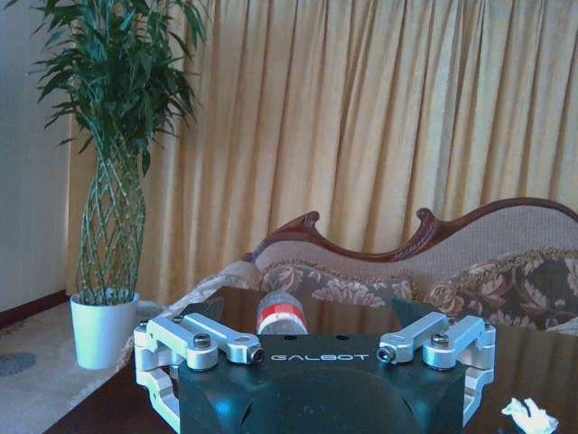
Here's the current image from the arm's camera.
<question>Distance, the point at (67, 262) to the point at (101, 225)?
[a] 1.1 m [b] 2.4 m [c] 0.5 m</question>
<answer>a</answer>
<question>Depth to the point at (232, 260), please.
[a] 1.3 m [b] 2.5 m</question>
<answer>b</answer>
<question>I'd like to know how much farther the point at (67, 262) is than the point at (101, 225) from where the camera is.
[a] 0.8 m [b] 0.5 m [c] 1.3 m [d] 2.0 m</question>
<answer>a</answer>
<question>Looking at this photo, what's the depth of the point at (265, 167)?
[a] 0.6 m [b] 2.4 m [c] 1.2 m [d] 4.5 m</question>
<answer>b</answer>
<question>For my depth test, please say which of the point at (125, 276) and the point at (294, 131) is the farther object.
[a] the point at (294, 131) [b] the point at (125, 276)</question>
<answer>a</answer>
